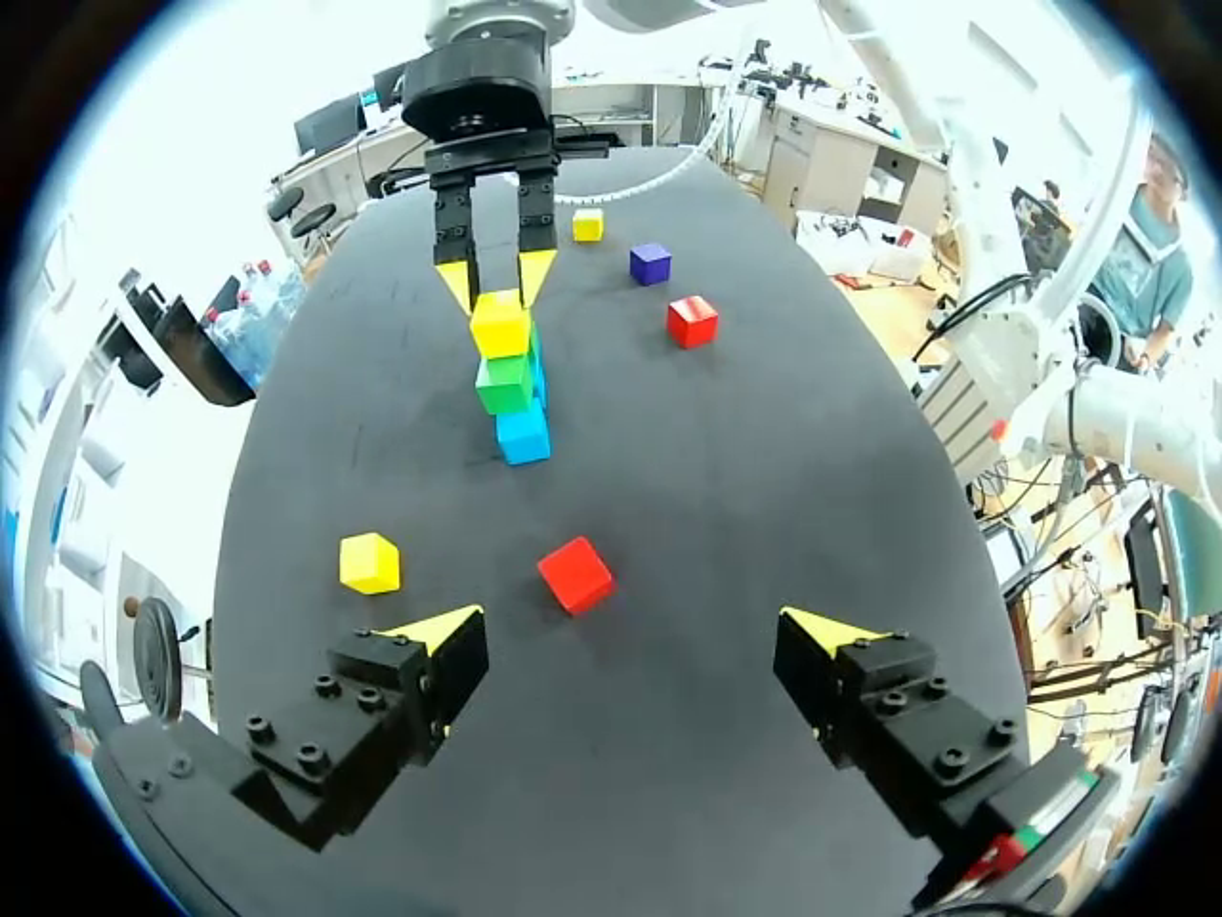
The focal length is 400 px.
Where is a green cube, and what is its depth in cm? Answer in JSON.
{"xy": [503, 383], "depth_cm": 23.0}
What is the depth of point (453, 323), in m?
0.345
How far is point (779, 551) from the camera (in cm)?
24.1
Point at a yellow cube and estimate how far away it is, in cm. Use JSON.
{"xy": [367, 554], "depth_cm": 20.5}
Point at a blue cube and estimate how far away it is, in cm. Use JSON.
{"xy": [652, 258], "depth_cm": 34.4}
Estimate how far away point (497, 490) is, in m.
0.261
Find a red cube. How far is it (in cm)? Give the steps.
Location: (575, 572)
Endpoints: (558, 548), (594, 602)
Size in the image = sqrt((594 - 558)^2 + (602 - 548)^2) = 65 px
Real size: about 3.5 cm
Depth = focal length * real size / size in the image = 400 * 3.5 / 65 = 21.5 cm
